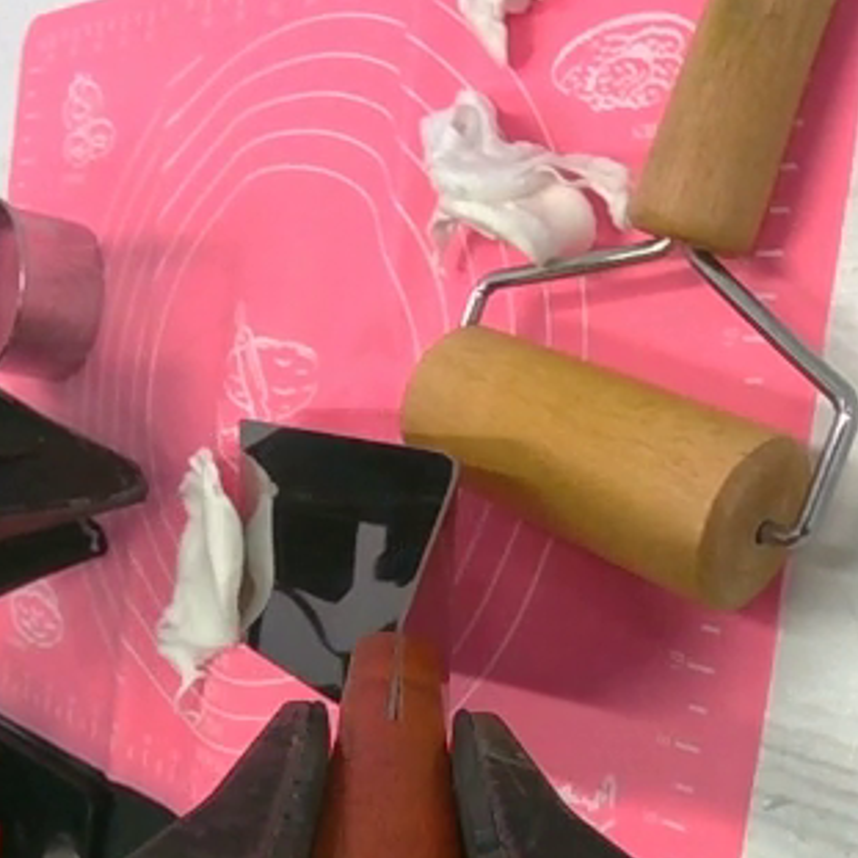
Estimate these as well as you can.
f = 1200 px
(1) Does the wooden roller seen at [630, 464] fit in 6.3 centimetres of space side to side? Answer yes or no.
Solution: Yes
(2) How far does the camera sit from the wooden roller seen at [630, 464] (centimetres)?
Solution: Around 25.0 centimetres
